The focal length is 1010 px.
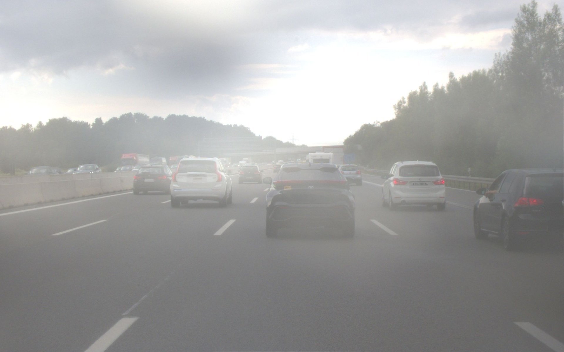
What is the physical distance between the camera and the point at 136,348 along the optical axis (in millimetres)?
8206

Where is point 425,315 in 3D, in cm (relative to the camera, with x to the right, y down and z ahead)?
(143, 140, 991)

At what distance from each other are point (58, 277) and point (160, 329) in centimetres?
453

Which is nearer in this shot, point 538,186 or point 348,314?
point 348,314

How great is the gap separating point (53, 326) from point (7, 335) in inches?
21.0

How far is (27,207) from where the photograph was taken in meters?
32.2

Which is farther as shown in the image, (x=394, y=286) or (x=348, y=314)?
(x=394, y=286)

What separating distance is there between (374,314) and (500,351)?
6.83ft

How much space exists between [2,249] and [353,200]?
635 cm

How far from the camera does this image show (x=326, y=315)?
32.2 feet

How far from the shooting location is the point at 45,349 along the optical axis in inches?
319

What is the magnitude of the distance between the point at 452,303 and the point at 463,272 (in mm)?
3088

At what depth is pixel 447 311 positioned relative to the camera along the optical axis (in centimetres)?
1010

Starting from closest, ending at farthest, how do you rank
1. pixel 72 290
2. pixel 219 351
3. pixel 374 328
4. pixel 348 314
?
pixel 219 351 < pixel 374 328 < pixel 348 314 < pixel 72 290

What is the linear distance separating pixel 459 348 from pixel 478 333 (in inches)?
32.4

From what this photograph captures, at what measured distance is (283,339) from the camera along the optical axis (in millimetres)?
8566

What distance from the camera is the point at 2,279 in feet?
41.7

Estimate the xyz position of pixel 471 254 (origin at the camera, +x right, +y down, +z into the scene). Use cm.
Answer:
(315, 134, 1657)

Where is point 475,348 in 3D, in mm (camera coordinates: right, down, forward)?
(1570, 1411, 8093)

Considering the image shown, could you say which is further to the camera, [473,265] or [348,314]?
[473,265]

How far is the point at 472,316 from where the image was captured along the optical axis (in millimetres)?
9769

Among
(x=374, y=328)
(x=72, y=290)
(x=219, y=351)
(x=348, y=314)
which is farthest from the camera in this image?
(x=72, y=290)

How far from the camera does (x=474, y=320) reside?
949cm
